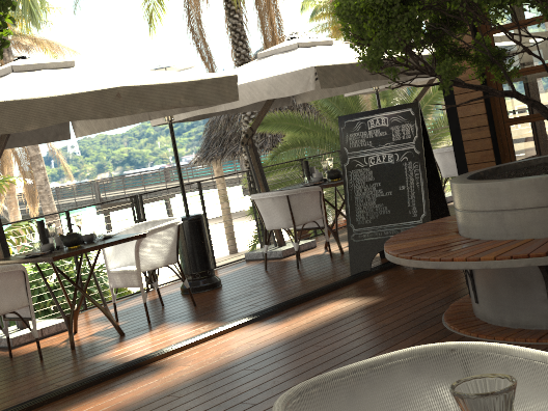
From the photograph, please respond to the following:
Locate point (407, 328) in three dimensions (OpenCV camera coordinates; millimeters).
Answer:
(825, 758, 5788)

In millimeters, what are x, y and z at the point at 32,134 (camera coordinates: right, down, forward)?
(-2307, -679, 8713)

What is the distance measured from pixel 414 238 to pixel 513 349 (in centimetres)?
387

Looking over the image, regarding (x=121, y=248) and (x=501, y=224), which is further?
(x=121, y=248)

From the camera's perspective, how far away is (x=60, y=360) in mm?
6755

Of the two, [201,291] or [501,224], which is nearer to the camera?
[501,224]

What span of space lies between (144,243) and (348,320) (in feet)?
6.85

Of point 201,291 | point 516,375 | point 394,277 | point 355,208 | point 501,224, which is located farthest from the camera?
point 201,291

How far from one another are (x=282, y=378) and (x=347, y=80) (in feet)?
12.9

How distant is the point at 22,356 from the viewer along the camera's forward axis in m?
7.19

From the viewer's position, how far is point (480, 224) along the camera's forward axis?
533 cm

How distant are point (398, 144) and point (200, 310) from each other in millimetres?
2217

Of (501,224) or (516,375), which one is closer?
(516,375)

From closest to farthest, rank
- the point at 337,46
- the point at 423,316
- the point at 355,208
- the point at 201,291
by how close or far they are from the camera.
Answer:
the point at 423,316 < the point at 355,208 < the point at 201,291 < the point at 337,46

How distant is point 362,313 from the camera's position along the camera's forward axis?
646cm

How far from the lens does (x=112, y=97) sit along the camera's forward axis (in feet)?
21.2

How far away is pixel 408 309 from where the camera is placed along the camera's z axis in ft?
20.7

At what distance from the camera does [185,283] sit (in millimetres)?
7943

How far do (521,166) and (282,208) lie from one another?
127 inches

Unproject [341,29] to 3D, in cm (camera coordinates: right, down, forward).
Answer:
(39, -100, 518)

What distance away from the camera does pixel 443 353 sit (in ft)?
7.05

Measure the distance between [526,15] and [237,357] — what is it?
15.5ft

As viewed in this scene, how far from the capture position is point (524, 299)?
203 inches
